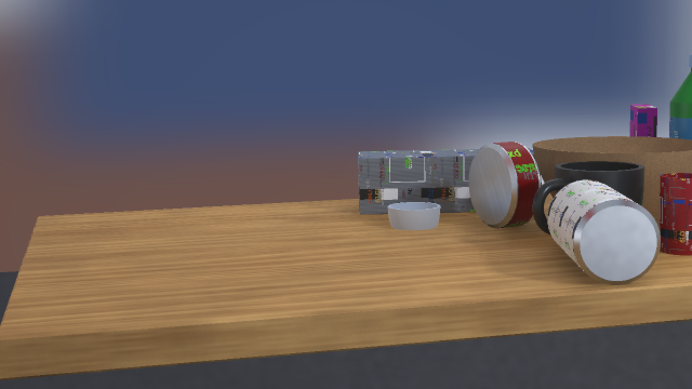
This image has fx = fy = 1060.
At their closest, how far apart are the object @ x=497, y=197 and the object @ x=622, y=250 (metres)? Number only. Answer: 0.100
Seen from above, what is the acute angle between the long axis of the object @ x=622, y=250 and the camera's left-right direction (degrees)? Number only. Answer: 89
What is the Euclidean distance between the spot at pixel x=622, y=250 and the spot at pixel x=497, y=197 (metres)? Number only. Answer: 0.251
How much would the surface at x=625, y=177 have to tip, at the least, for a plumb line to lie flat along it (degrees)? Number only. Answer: 1
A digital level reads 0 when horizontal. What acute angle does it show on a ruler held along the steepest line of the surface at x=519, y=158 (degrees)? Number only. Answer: 45
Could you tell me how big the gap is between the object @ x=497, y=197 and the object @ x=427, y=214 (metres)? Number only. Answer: 0.033
